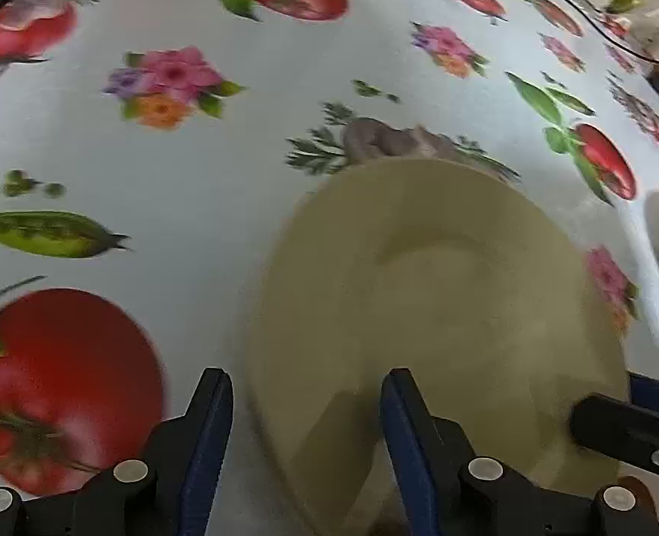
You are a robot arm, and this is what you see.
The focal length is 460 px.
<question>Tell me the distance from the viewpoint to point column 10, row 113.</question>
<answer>15.0 cm</answer>
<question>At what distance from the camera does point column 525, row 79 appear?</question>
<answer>29.5 cm</answer>
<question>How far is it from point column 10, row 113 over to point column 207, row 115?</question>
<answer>8.6 cm</answer>
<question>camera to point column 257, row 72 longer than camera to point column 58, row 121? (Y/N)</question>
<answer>Y</answer>
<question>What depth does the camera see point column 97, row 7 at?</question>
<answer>19.1 cm</answer>
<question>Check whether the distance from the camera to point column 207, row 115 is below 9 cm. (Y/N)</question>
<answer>N</answer>
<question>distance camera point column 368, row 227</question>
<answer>14.6 cm</answer>
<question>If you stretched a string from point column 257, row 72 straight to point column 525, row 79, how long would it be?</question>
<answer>20.5 cm</answer>
